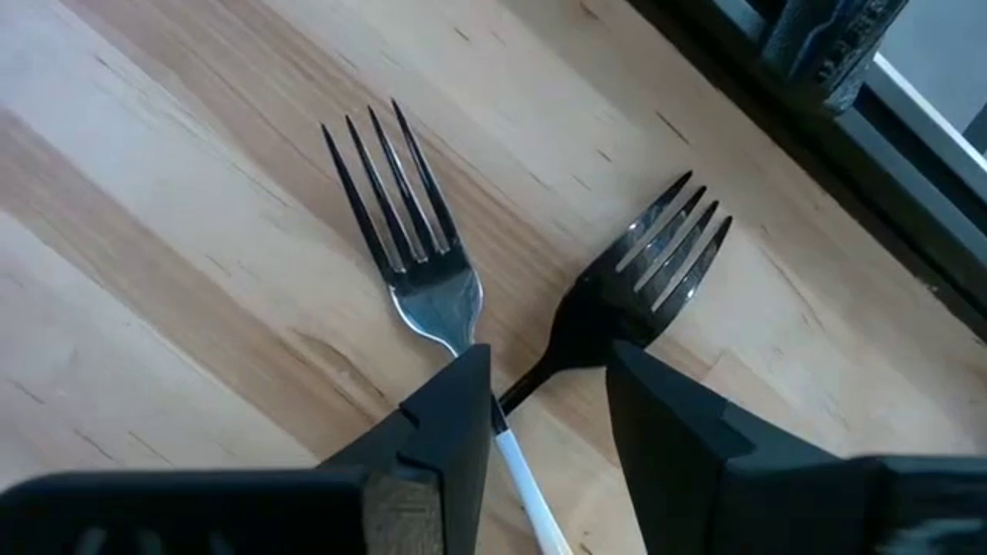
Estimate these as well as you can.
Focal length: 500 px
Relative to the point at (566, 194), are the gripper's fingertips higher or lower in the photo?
Lower
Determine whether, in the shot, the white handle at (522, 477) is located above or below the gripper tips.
Below
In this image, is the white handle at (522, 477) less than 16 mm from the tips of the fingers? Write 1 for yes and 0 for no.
0
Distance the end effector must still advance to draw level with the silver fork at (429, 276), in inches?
0.9 in
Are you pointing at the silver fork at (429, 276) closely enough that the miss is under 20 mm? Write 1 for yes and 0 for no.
0
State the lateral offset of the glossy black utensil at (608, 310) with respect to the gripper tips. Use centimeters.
Right by 1.6 cm
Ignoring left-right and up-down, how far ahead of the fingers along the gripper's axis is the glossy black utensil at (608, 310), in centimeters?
2.2 cm
